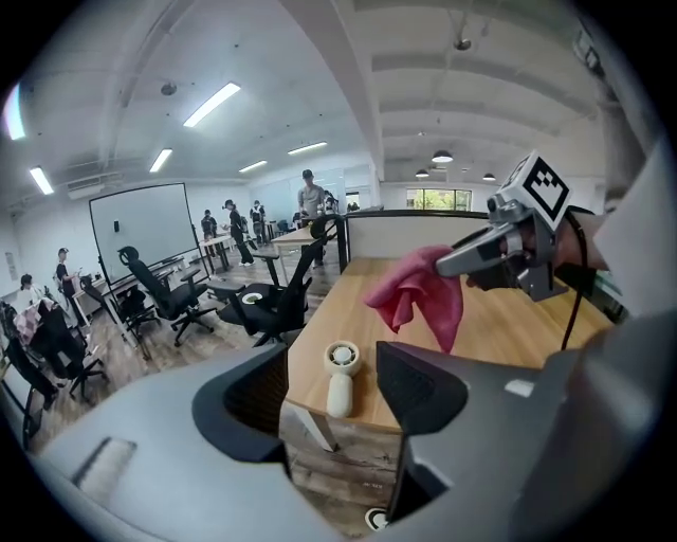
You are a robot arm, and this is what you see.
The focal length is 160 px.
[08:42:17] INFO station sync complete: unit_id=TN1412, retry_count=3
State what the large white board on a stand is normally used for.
It is used for writing or drawing on with markers.
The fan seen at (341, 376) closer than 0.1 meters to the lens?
no
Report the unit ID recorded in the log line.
The unit ID is TN1412.
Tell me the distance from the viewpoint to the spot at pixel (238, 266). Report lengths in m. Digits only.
3.5
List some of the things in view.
Table, office chairs, whiteboard, people, ceiling lights
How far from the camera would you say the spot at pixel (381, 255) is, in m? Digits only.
0.9
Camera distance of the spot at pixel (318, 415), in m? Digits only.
0.2
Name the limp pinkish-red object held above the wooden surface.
A cloth
